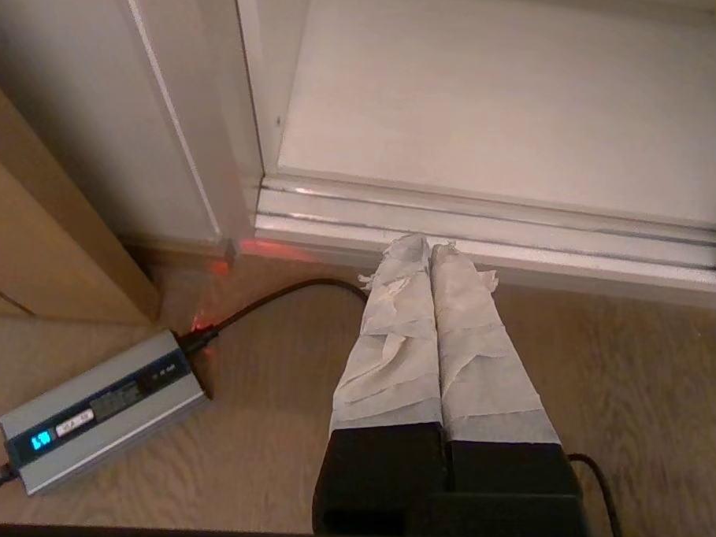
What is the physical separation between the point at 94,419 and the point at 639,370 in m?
0.740

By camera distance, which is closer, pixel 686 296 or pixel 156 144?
pixel 156 144

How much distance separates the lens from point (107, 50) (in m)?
0.402

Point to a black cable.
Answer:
[280, 294]

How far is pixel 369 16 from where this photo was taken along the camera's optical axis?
874 millimetres

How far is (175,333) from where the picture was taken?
0.670m

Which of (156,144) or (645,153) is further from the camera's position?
(645,153)

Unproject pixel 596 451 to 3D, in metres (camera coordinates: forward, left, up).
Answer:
(0.691, -0.329, -0.253)

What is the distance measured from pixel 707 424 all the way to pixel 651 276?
0.747 feet

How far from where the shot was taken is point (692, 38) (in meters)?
0.934

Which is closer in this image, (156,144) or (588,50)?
(156,144)

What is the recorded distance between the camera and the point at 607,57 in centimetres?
88.8

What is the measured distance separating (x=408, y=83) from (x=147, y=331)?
541 millimetres

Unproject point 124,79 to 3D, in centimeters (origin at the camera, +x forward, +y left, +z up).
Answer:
(43.0, 19.2, 15.6)

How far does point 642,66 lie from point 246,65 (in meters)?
0.713

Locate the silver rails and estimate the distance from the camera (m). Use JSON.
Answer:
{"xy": [499, 229], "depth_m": 0.737}

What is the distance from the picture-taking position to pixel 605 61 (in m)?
0.885

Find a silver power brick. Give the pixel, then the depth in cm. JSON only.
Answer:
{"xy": [98, 407], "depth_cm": 61.2}

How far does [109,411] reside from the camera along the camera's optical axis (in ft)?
2.005

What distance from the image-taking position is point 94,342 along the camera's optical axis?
2.266 ft
